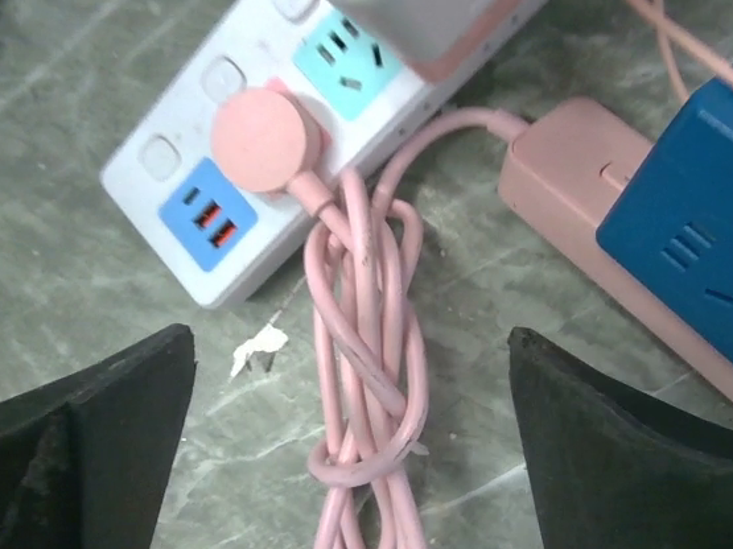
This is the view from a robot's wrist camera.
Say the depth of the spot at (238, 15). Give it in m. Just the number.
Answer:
0.215
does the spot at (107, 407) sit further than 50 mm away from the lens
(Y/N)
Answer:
Y.
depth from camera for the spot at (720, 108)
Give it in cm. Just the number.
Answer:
12.1
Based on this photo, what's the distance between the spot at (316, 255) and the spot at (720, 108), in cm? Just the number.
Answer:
12.8
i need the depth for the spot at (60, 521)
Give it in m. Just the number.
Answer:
0.086
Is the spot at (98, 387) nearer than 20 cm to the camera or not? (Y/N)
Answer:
Y.
